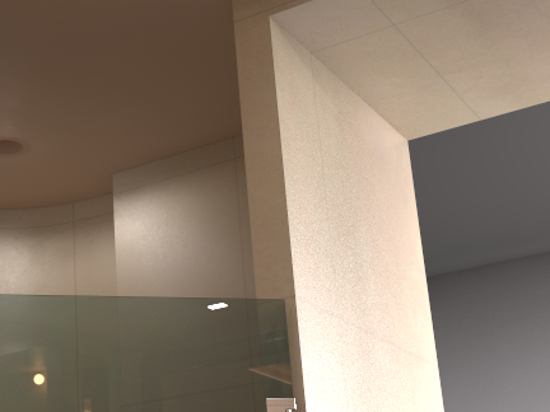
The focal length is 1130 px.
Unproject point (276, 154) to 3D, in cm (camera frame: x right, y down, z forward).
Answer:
(0, -10, 231)

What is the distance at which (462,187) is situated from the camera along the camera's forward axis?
13.4ft

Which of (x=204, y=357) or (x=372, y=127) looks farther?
(x=204, y=357)

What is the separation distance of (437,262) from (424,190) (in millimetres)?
869

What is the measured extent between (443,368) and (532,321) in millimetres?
418

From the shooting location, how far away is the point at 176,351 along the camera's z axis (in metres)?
5.77

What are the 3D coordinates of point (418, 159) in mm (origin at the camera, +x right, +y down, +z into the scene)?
(466, -151, 3819)

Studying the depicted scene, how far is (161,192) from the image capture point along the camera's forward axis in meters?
3.22

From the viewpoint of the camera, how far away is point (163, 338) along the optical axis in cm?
578

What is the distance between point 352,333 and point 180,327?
3.50 m

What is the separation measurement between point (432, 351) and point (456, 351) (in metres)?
2.11

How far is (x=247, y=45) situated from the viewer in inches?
95.2

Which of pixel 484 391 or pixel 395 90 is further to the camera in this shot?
pixel 484 391

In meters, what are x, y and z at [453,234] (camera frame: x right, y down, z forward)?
(0.70, 0.11, 4.56)

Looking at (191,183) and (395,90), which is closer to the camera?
(395,90)

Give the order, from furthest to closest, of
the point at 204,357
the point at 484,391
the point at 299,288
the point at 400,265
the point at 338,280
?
the point at 204,357 > the point at 484,391 > the point at 400,265 > the point at 338,280 > the point at 299,288

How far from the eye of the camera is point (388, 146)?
2.94 meters

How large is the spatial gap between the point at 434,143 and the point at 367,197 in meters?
1.06

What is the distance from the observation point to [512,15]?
99.3 inches

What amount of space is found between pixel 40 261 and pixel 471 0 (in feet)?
5.34

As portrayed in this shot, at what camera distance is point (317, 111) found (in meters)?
2.54

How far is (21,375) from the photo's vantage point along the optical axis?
5.57m

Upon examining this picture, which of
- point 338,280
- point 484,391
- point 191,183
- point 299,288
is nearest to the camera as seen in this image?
point 299,288
